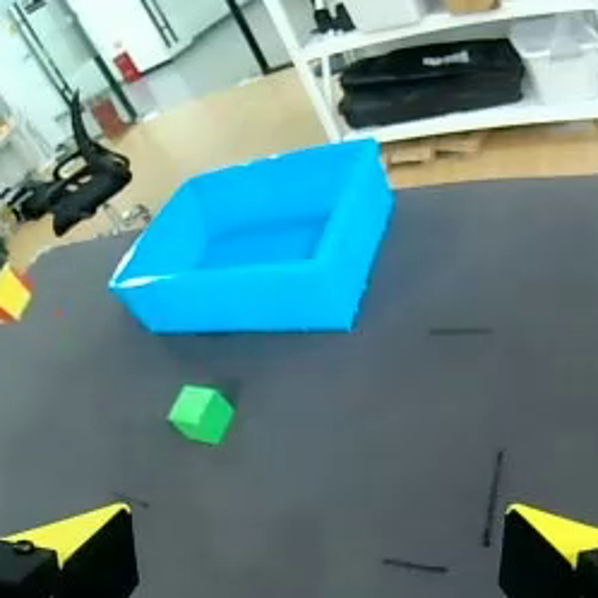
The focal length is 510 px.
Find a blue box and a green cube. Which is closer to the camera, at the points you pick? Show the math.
Blue box: at (260, 243), depth ~ 51.1 cm
Green cube: at (200, 409), depth ~ 35.2 cm
Compare the depths: 35.2 < 51.1
Closer to the camera: green cube
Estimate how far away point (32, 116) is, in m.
3.952
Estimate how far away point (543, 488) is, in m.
0.253
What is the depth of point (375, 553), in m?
0.267
